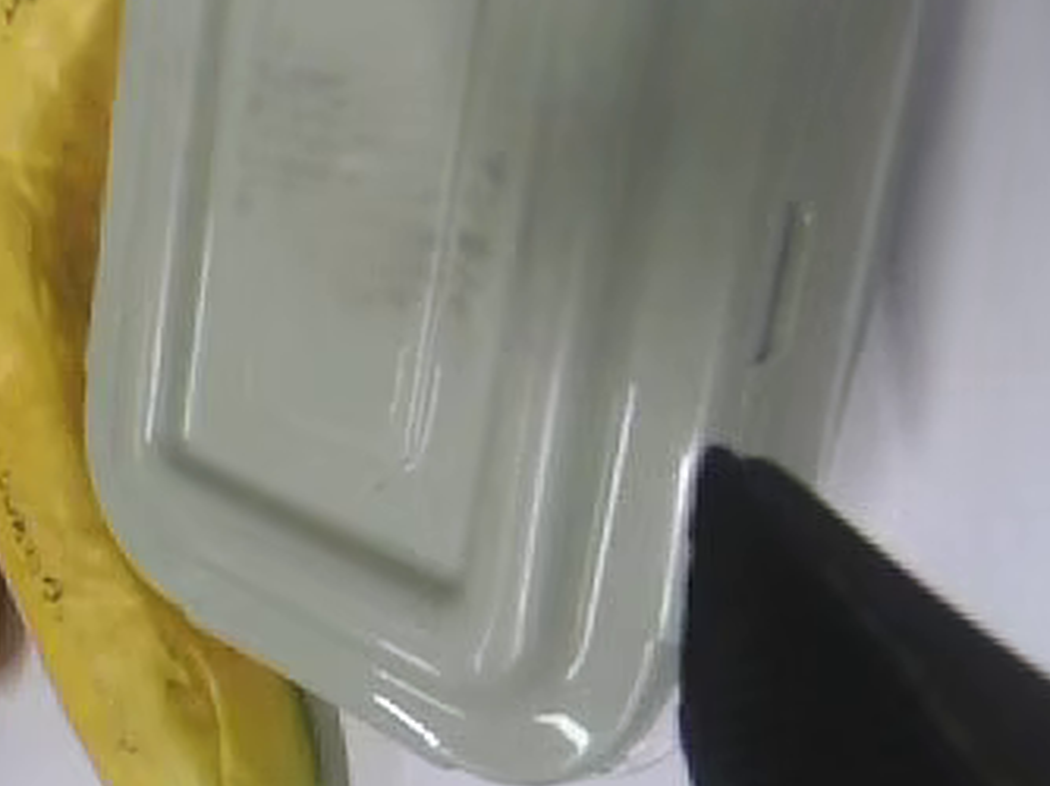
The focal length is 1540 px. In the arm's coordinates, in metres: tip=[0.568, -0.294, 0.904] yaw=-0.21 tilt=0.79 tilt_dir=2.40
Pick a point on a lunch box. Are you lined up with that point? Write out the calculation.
Lunch box: at (473, 149)
Where the gripper would land if it went straight down: (661, 452)
Offset right in the image ≈ -0.022 m
Offset up in the image ≈ 0.033 m
Image right, in the arm's axes = (cos(yaw), sin(yaw)) = (cos(-0.21), sin(-0.21)) = (0.978, -0.208)
Image up, in the arm's axes = (-sin(yaw), cos(yaw)) = (0.208, 0.978)
Move = offset right × image right + offset up × image up = -0.022 × (0.978, -0.208) + 0.033 × (0.208, 0.978) = (-0.015, 0.037) m
New position = tip + move = (0.568, -0.294) + (-0.015, 0.037) = (0.553, -0.257) m
Distance to move = √((-0.015)² + 0.037²) = 0.040 m
Lined up (within 0.02 m)? 0.040 ≥ 0.02, so no
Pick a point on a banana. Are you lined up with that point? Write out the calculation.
Banana: at (48, 400)
Where the gripper would land if it went straight down: (661, 452)
Offset right in the image ≈ -0.134 m
Offset up in the image ≈ -0.011 m (measured parallel to the ground, though from here the point appears above the landing spot)
Image right, in the arm's axes = (cos(yaw), sin(yaw)) = (cos(-0.21), sin(-0.21)) = (0.978, -0.208)
Image up, in the arm's axes = (-sin(yaw), cos(yaw)) = (0.208, 0.978)
Move = offset right × image right + offset up × image up = -0.134 × (0.978, -0.208) + (-0.011) × (0.208, 0.978) = (-0.133, 0.017) m
New position = tip + move = (0.568, -0.294) + (-0.133, 0.017) = (0.435, -0.277) m
Distance to move = √((-0.133)² + 0.017²) = 0.134 m
Lined up (within 0.02 m)? 0.134 ≥ 0.02, so no
